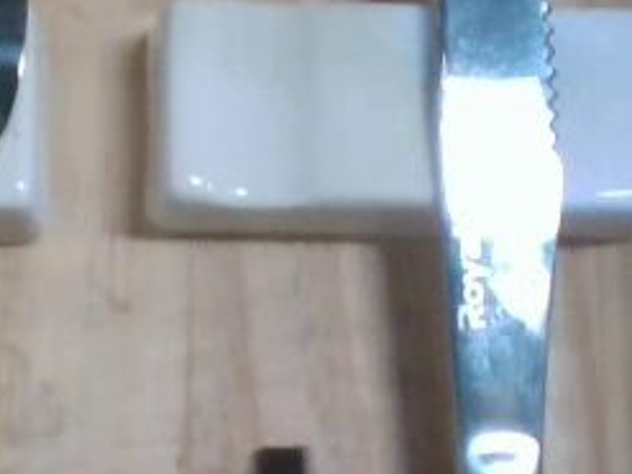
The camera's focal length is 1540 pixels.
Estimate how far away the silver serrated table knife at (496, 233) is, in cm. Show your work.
Actual size ≈ 1.7 cm
Edges: (443, 233), (559, 233)
Size in the image = 559 - 443 = 116 px
Depth = focal length · actual size / size in the image = 1540 · 1.7 / 116 = 22.6 cm
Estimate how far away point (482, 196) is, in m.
0.22
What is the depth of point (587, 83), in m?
0.23
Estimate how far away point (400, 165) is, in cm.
22.3
